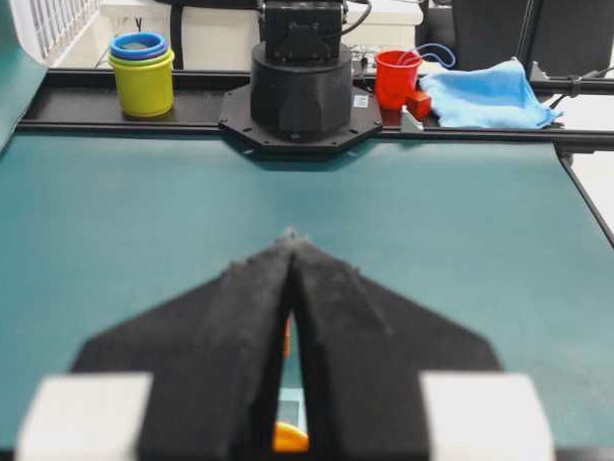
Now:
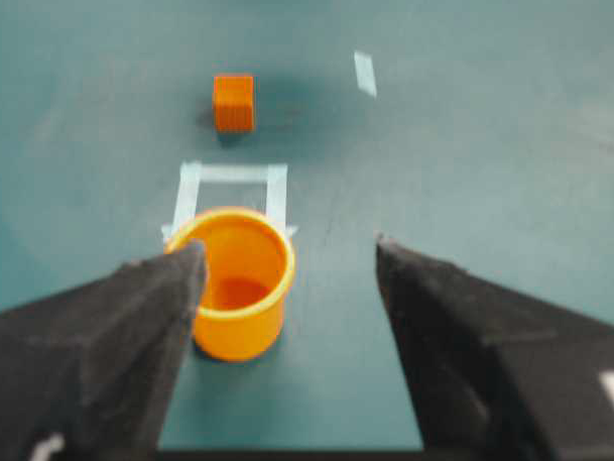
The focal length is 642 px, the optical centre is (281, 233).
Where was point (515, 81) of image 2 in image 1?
[504, 322]
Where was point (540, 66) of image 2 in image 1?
[525, 310]
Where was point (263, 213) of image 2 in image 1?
[293, 427]
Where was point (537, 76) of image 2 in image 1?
[522, 318]
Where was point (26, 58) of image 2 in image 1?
[104, 293]
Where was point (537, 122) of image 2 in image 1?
[524, 357]
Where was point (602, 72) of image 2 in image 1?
[577, 316]
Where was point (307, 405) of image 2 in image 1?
out of view
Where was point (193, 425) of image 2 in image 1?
out of view
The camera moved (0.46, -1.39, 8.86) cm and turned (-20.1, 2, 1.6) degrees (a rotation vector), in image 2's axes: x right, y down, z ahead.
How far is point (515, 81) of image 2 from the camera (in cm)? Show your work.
In image 1: (504, 322)
Lens distortion: small
Without the rotation = (504, 322) rotated by (20.1, -2, -1.6) degrees = (481, 88)
Parallax in x = 481 − 515 = -34 px
Pixels from centre = 481 − 281 = 200 px
Depth = (focal length × move right − pixels from centre × move ahead) / parallax = (642 × 0.46 − 200 × 8.86) / (-34) = (295.32 − 1772) / (-34) = -1476.68 / (-34) = 43.4 cm
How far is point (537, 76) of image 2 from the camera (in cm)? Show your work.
In image 1: (522, 318)
Lens distortion: small
Without the rotation = (522, 318) rotated by (20.1, -2, -1.6) degrees = (500, 84)
Parallax in x = 500 − 537 = -37 px
Pixels from centre = 500 − 281 = 219 px
Depth = (focal length × move right − pixels from centre × move ahead) / parallax = (642 × 0.46 − 219 × 8.86) / (-37) = (295.32 − 1940.34) / (-37) = -1645.02 / (-37) = 44.5 cm
